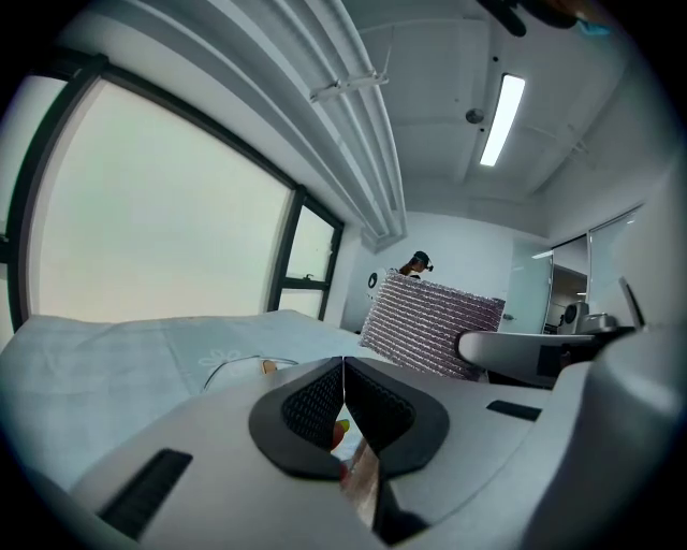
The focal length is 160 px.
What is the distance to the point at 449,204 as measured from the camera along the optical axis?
97.66 inches

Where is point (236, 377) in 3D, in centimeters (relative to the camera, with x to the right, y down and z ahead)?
(-28.7, 27.3, 34.8)

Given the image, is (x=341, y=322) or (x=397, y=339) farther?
(x=341, y=322)

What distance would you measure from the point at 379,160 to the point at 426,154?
177.3 cm

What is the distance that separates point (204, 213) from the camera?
30.46 inches

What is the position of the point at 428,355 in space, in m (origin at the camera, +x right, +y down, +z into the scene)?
(0.074, 0.068, 0.123)

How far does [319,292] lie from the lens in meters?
2.10

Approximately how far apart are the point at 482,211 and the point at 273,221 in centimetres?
325.0

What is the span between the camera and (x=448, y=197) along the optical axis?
249.6 centimetres

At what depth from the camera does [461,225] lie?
2.37m

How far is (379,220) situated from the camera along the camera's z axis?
2.34m

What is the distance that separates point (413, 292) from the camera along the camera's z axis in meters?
0.15

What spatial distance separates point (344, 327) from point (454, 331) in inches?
84.64

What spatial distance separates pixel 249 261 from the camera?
1143mm

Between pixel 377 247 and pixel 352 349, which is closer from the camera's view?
pixel 352 349

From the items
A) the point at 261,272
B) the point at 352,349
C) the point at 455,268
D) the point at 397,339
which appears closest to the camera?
the point at 397,339

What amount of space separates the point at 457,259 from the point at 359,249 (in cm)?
169.5
